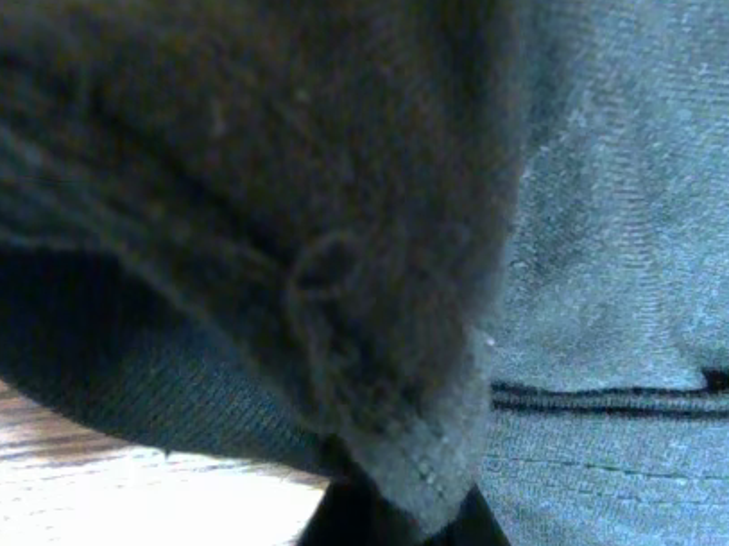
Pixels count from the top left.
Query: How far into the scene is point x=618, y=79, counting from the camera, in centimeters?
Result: Somewhere near 8 cm.
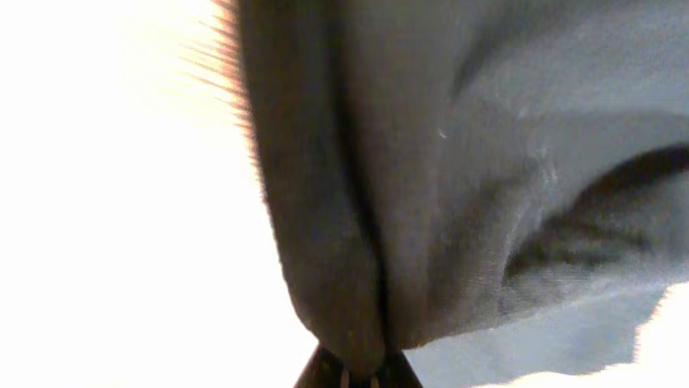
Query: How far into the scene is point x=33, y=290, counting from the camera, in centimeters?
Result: Somewhere near 17 cm.
